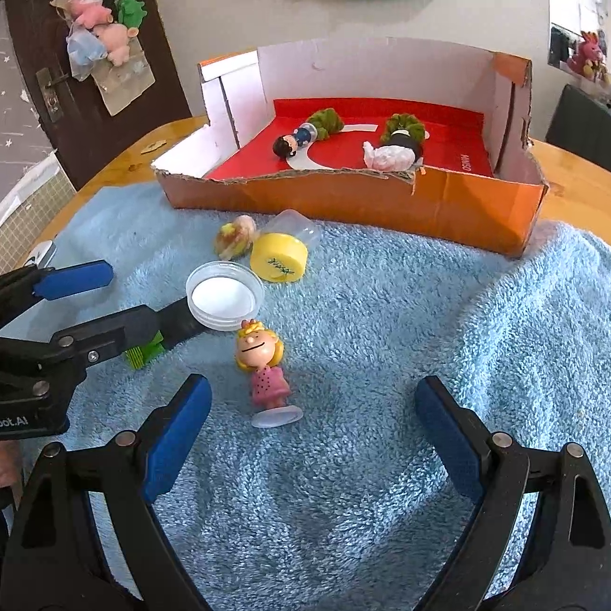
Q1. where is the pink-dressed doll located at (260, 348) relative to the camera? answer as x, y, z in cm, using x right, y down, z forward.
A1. -2.2, 2.1, 12.0

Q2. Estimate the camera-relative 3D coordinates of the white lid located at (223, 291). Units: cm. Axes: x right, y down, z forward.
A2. -4.5, -0.4, 14.5

